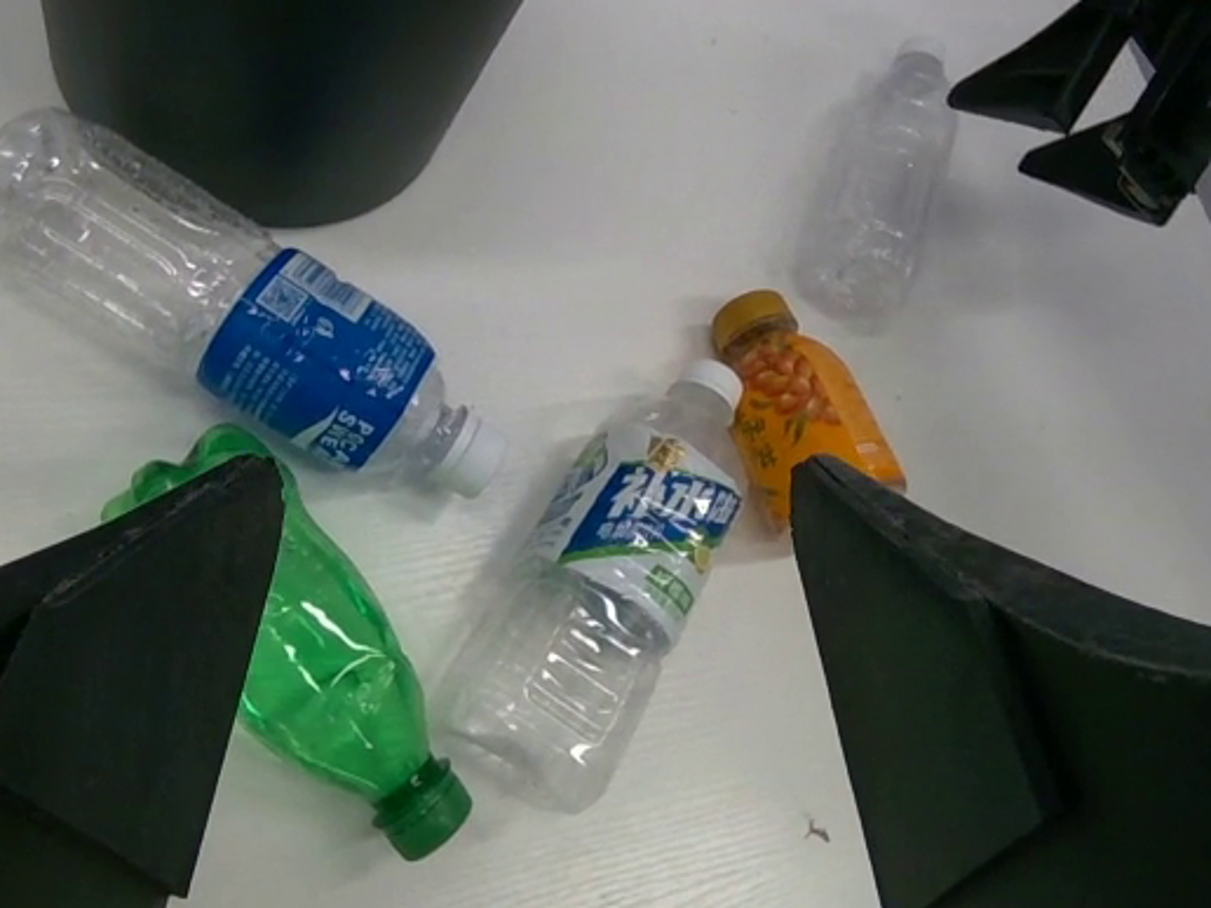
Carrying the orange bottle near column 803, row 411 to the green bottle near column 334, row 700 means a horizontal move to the left in the frame.
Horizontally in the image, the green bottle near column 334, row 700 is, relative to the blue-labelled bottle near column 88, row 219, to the right.
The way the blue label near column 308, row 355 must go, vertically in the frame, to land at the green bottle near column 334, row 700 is down.
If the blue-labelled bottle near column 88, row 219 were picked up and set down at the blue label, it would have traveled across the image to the right.
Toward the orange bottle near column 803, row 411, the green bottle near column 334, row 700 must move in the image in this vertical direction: up.
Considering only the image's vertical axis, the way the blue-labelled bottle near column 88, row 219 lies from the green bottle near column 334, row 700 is up.
